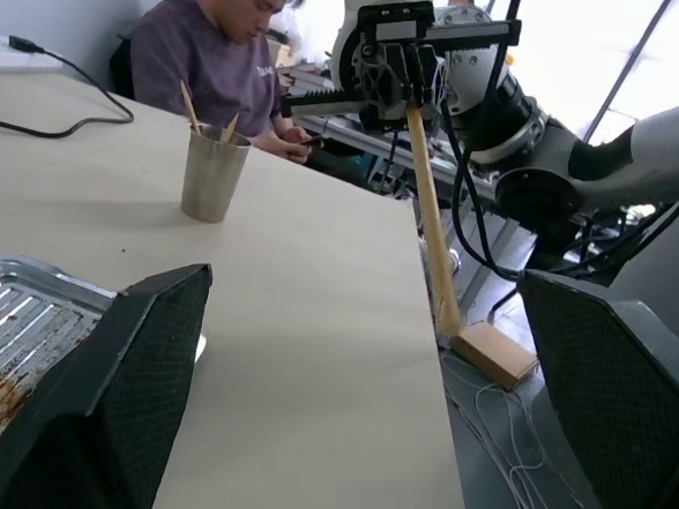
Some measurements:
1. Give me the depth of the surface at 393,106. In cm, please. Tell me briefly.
22.1 cm or so.
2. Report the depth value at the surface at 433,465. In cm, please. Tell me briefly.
The surface at 433,465 sits about 27.6 cm away.
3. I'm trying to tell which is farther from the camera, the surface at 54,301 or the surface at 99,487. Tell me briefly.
The surface at 54,301, by depth.
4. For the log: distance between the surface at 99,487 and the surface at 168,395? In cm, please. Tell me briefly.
1.8 cm or so.
